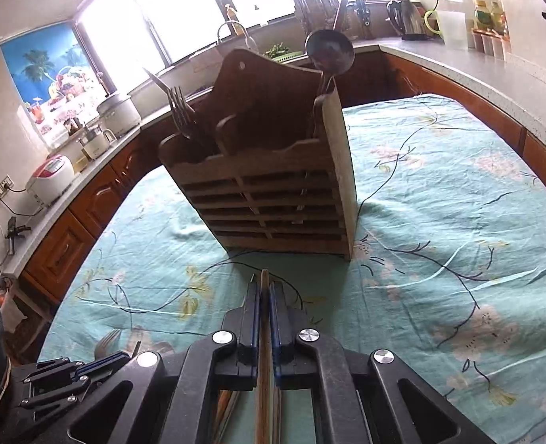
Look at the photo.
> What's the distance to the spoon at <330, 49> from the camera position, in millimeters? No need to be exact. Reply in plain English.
Estimated at 118 mm.
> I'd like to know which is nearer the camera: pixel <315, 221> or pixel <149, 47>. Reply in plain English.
Pixel <315, 221>, it seems.
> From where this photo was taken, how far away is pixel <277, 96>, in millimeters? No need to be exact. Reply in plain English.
169 mm, roughly.
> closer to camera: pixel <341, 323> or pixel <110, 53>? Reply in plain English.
Pixel <341, 323>.
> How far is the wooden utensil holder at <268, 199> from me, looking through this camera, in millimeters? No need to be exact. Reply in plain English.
I'd estimate 177 mm.
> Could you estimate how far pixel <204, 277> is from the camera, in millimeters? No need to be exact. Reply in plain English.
237 mm.
